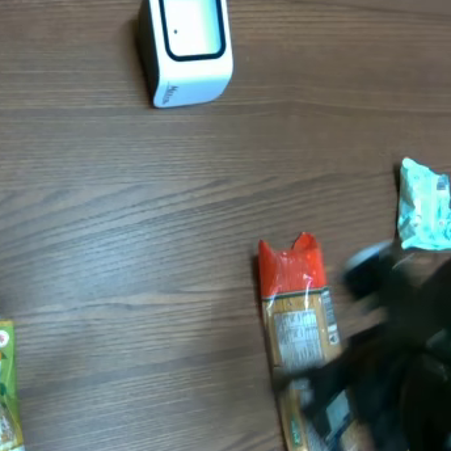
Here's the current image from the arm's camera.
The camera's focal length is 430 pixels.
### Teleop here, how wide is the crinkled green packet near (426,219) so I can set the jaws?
72 millimetres

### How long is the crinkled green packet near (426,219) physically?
Roughly 116 millimetres.

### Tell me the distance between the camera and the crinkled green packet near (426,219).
Depth: 562 millimetres.

